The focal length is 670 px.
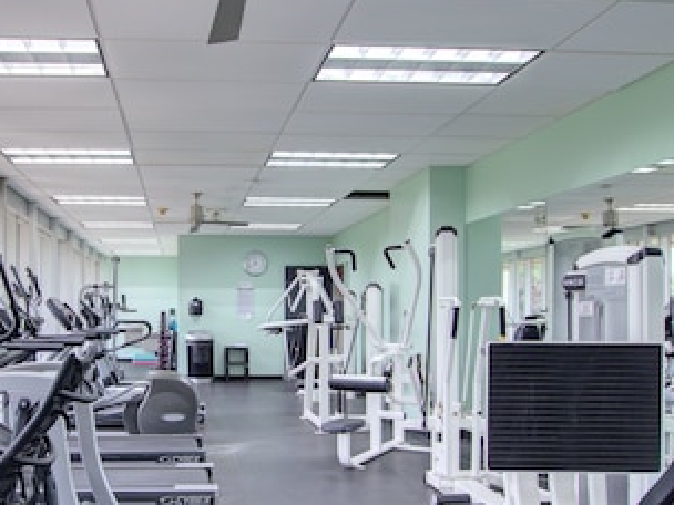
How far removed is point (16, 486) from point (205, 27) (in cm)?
238

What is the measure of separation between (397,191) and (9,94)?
4731 mm

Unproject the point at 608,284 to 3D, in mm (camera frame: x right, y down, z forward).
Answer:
(1263, 172, 3526)

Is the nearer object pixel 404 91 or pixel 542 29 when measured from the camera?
pixel 542 29

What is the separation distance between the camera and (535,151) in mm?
5843

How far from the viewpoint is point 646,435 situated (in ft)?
7.52

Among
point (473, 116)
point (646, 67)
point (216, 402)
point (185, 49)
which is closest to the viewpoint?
point (185, 49)

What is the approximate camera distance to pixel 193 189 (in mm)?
7623

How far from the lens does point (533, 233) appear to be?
6571mm

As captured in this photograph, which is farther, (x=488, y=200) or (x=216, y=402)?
(x=216, y=402)

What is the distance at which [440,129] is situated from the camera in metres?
5.62

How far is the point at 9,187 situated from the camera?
7091mm

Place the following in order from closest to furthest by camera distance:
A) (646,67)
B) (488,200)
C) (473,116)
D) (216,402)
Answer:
(646,67), (473,116), (488,200), (216,402)

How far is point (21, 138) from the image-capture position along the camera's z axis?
17.3 feet

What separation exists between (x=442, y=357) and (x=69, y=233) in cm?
824

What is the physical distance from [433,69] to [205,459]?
3.36 m

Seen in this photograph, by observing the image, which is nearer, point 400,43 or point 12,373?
point 12,373

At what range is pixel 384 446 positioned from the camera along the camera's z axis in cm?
547

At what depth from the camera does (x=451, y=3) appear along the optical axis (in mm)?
3388

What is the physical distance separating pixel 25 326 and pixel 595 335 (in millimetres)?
3485

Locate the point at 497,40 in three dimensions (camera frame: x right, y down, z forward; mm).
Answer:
(804, -1104, 3875)

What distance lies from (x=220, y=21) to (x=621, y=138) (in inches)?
126

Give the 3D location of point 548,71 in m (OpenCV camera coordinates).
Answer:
(1.21, -1.06, 4.44)
